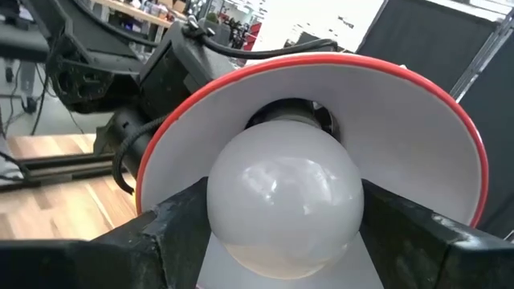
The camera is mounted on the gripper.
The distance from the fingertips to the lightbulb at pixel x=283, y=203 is 2.8 cm.
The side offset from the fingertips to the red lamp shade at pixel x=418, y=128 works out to 5.2 cm right.
